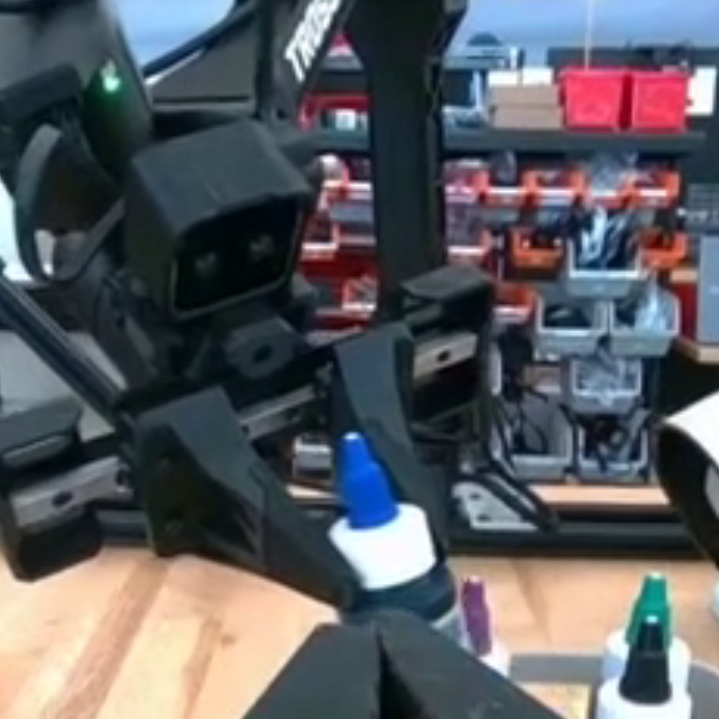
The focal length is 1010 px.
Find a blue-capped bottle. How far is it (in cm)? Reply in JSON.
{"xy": [381, 533], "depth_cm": 27.4}
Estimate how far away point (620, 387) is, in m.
2.21
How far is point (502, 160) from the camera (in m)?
2.22
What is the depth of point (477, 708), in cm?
8.0
